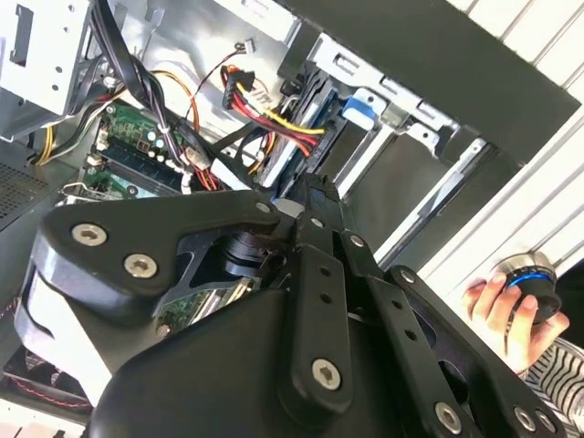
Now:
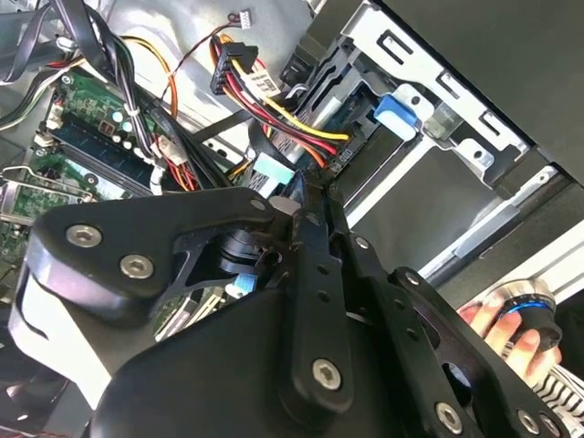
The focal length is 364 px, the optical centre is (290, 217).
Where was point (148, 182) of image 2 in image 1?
[179, 187]
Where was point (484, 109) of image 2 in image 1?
[418, 100]
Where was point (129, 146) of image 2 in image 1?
[161, 159]
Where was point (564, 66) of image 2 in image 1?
[467, 65]
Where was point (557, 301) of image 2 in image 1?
[557, 273]
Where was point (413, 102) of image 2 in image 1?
[369, 101]
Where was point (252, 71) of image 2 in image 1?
[253, 88]
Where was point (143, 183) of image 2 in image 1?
[175, 188]
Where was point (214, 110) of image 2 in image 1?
[229, 123]
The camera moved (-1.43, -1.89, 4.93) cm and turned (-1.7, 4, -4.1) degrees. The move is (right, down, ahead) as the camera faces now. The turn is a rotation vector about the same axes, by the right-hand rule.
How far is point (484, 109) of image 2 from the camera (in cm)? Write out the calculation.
Same point in image 1: (418, 100)
Lens distortion: small
With the camera's turn undone = (418, 100) rotated by (1.7, -4, 4.1) degrees = (399, 99)
Disparity in x = 399 - 484 = -85 px
Pixels from centre = 399 - 290 = 109 px
Depth = (focal length · move right - pixels from centre · move ahead) / disparity = (364 · (-1.43) - 109 · 4.93) / (-85) = (-520.52 - 537.37) / (-85) = -1057.89 / (-85) = 12.4 cm
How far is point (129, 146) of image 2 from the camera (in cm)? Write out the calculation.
Same point in image 1: (161, 159)
Lens distortion: small
With the camera's turn undone = (161, 159) rotated by (1.7, -4, 4.1) degrees = (136, 136)
Disparity in y = 136 - 146 = -10 px
Pixels from centre = 136 - 217 = -81 px
Depth = (focal length · move down - pixels from centre · move ahead) / disparity = (364 · (-1.89) - (-81) · 4.93) / (-10) = (-687.96 - (-399.33)) / (-10) = -288.63 / (-10) = 28.9 cm
